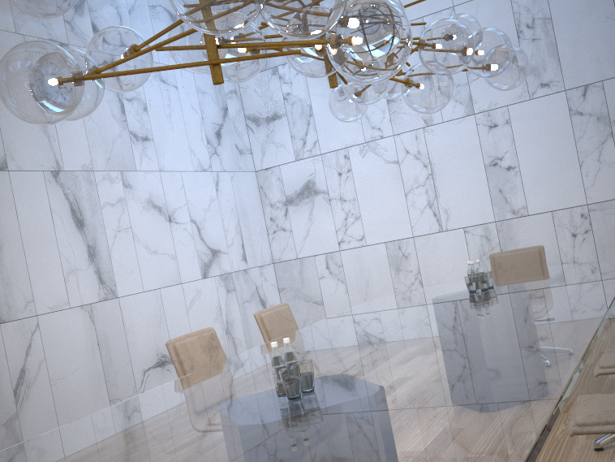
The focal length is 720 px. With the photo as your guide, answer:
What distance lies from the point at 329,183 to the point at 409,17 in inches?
86.7

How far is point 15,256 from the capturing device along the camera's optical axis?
19.7 ft

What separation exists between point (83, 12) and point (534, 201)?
17.0ft

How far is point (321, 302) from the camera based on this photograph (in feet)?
30.6

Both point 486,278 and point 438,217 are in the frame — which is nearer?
point 486,278

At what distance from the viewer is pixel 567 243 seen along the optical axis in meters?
7.88

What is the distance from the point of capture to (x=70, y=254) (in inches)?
257

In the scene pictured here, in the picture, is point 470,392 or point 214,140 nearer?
point 470,392

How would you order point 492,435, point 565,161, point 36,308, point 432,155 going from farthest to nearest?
1. point 432,155
2. point 565,161
3. point 36,308
4. point 492,435

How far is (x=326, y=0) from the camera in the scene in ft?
6.87

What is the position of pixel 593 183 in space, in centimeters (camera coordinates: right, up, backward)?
(306, 51, -772)

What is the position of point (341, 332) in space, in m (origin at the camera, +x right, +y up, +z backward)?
(0.20, -0.62, -4.36)

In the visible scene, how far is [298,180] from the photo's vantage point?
9.36 meters

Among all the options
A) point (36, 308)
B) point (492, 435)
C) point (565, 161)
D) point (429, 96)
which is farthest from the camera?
point (565, 161)

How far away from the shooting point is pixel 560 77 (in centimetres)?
781

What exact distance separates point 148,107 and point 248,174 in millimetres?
1937

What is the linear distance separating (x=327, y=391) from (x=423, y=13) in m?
6.67

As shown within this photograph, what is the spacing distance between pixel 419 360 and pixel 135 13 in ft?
20.6

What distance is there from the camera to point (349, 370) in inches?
120

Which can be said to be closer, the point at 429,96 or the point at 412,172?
the point at 429,96

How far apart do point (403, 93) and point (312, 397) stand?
1947mm

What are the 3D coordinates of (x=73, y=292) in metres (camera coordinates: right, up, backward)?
(-2.11, -0.56, -6.48)

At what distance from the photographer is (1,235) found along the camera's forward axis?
5919 millimetres
